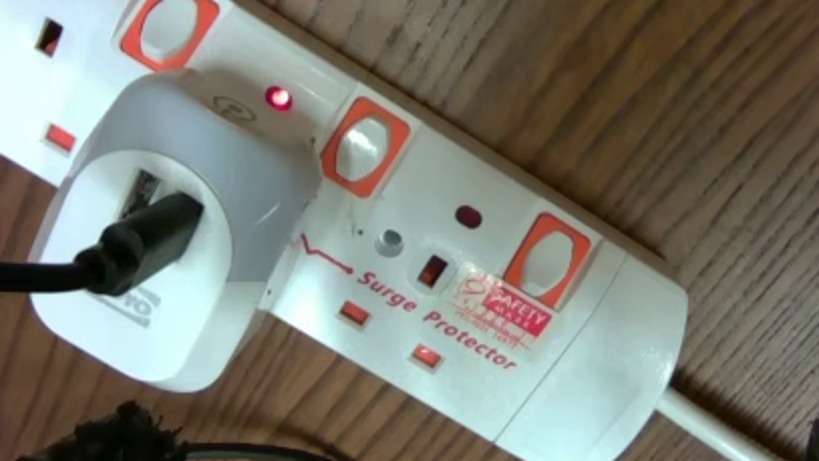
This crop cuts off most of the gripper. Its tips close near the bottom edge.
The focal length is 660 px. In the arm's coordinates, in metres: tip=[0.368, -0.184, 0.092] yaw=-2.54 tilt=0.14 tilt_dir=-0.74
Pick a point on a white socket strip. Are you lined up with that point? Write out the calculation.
White socket strip: pixel (451, 276)
Where the gripper would land: (500, 262)
Gap right in the image ≈ -0.012 m
Gap up in the image ≈ -0.004 m
Image right, in the arm's axes = (cos(yaw), sin(yaw)) = (cos(-2.54), sin(-2.54)) = (-0.824, -0.566)
Image up, in the arm's axes = (-sin(yaw), cos(yaw)) = (0.566, -0.824)
Move = gap right × image right + gap up × image up = -0.012 × (-0.824, -0.566) + (-0.004) × (0.566, -0.824) = (0.008, 0.010) m
Target = tip + move = (0.368, -0.184) + (0.008, 0.010) = (0.376, -0.174) m
Length of the move = √(0.008² + 0.010²) = 0.013 m
Lined up (within 0.02 m)? 0.013 < 0.02, so yes
